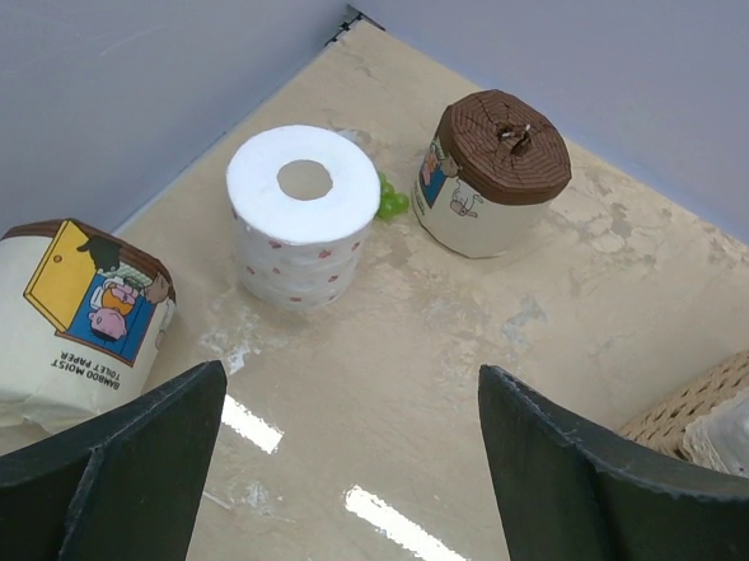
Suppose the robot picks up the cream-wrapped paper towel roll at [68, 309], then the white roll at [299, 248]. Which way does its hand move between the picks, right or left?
Right

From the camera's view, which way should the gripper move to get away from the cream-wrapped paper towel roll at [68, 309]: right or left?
Right

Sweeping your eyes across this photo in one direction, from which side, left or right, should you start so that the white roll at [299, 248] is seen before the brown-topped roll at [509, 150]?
Left

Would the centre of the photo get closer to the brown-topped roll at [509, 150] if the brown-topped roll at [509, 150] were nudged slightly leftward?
Yes

